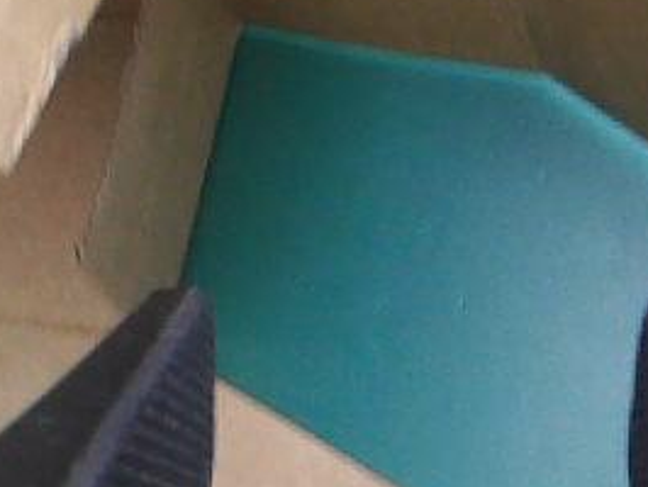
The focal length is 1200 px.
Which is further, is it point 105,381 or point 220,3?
point 220,3

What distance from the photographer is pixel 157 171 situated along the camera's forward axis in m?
0.328

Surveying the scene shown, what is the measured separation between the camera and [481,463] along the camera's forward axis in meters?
0.318

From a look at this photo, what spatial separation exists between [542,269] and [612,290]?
0.020m

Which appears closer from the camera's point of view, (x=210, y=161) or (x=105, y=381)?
(x=105, y=381)

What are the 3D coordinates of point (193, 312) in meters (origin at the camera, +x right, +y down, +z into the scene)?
(-0.012, 0.006, 0.116)

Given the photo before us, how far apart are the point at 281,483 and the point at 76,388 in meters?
0.241

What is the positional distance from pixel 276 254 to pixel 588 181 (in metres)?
0.092

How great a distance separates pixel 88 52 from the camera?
39.5 cm

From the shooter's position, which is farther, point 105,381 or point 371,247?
point 371,247

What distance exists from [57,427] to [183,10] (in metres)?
0.246

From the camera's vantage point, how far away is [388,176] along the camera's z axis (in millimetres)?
345

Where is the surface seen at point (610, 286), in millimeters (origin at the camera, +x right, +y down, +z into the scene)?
(75, 11, 315)

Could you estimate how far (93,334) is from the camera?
371 millimetres

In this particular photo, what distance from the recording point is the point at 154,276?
0.341 meters

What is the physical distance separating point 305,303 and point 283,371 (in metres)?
0.019

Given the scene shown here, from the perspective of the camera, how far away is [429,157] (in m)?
0.342

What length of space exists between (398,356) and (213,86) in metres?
0.097

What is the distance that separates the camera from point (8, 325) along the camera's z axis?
382mm

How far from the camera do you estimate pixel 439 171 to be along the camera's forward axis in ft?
1.115

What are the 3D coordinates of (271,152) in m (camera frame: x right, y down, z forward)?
(-0.016, -0.027, 0.361)
